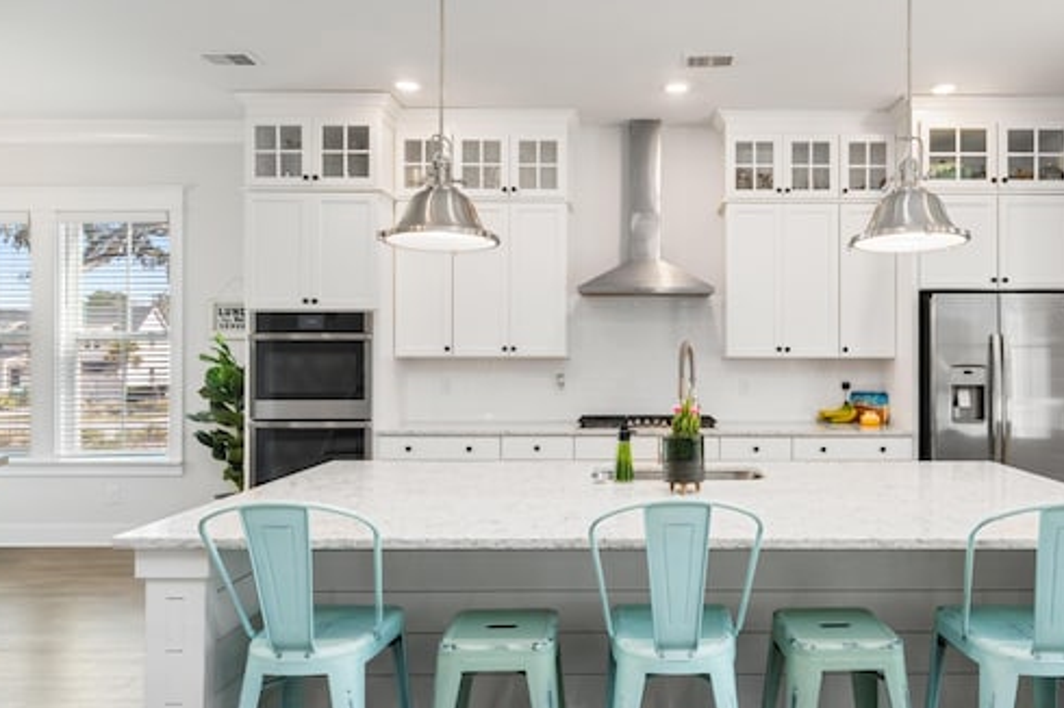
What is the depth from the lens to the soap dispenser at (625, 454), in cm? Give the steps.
Edges: (625, 419), (624, 482)
Physical span parallel to the image plane ≈ 21.6 cm
Apparent span = √((625 - 624)² + (482 - 419)²) = 63 px
Focal length ≈ 830 px
Distance = focal length × physical span / apparent span = 830 × 21.6 / 63 = 284.6 cm
